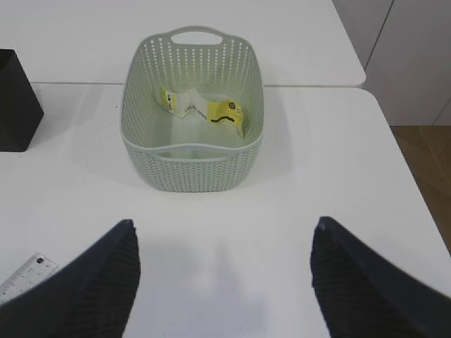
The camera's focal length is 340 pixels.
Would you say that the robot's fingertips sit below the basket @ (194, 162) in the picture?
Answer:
Yes
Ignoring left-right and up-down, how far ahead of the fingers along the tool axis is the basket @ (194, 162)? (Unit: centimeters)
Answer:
21.5 cm
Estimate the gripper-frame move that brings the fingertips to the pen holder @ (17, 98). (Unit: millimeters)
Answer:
240 mm to the left / 37 mm down / 315 mm forward
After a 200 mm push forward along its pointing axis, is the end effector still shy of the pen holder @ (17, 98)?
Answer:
Yes
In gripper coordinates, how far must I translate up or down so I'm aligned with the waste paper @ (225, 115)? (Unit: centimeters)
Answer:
7.3 cm down
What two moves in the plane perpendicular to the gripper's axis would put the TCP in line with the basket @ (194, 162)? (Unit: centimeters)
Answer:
2.6 cm to the left / 7.7 cm down
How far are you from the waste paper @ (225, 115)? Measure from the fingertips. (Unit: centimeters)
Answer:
36.4 cm
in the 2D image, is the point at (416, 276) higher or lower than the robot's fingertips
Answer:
Lower
